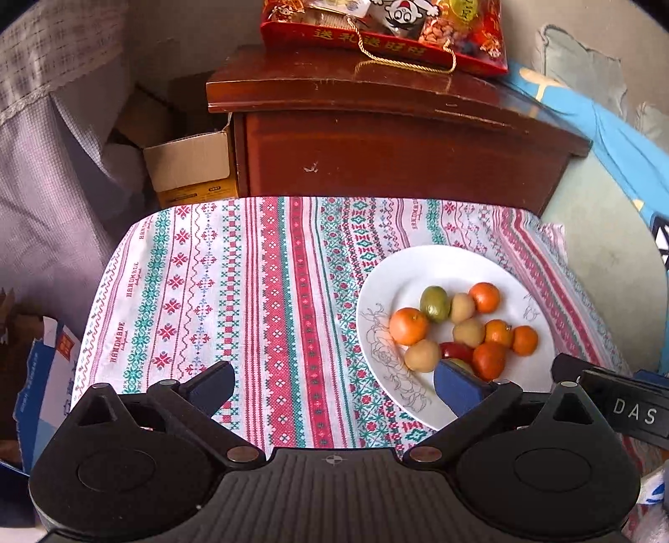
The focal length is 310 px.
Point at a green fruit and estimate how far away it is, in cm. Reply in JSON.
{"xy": [435, 302], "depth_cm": 26.3}
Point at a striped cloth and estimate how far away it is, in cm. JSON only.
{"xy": [256, 283], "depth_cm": 29.1}
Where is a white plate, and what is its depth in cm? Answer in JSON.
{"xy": [396, 285], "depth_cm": 29.3}
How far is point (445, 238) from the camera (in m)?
0.356
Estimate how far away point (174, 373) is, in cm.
22.1
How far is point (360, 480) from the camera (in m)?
0.051
